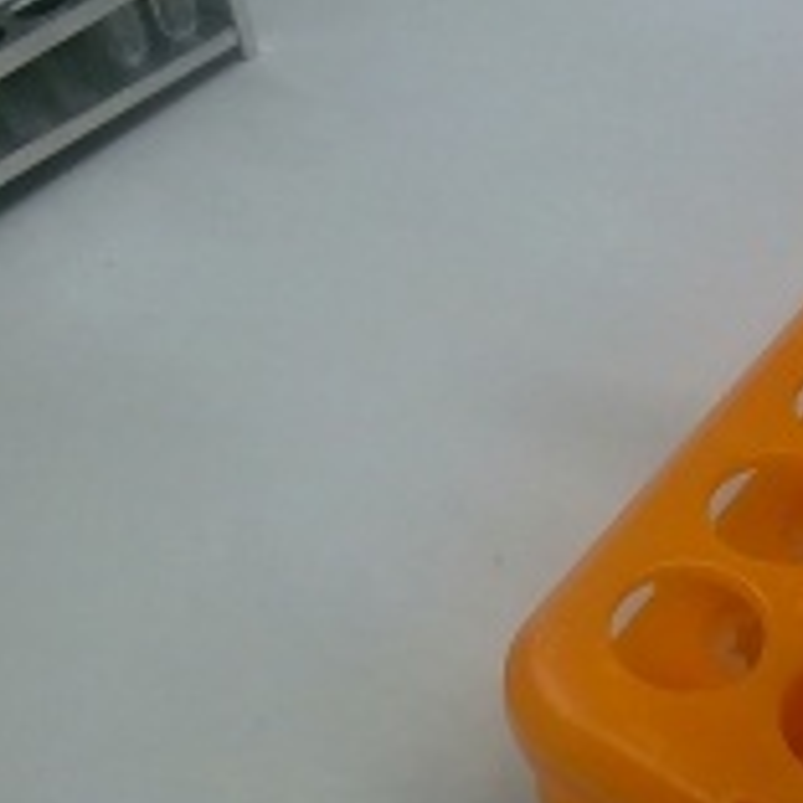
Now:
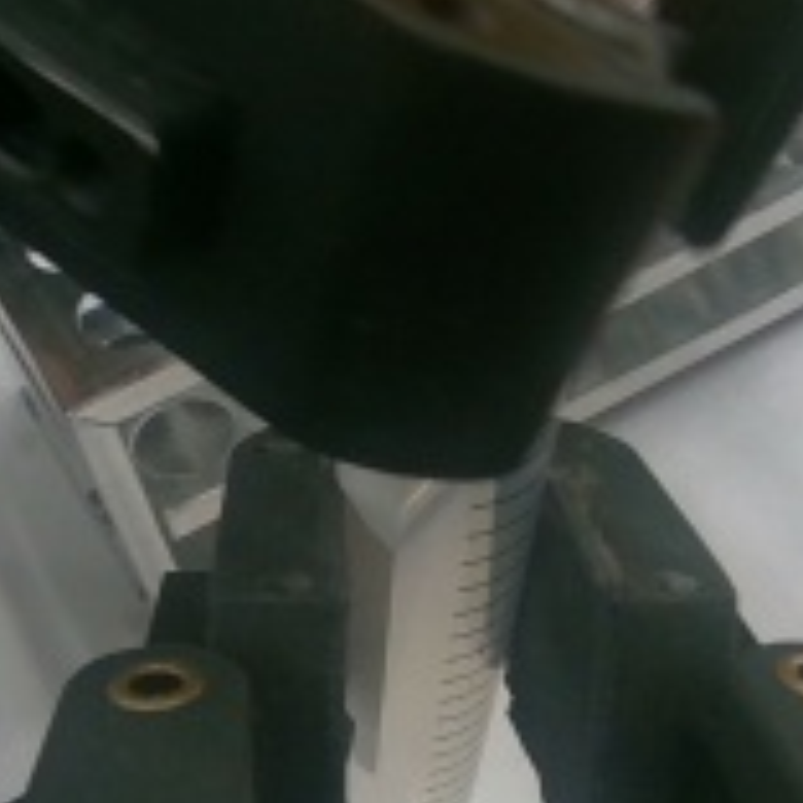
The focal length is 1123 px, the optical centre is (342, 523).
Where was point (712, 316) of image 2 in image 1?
out of view
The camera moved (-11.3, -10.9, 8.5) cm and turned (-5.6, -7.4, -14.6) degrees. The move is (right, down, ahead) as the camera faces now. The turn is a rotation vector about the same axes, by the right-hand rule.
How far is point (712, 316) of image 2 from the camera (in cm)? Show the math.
In image 1: out of view, so can't triangulate
Depth: about 23.5 cm
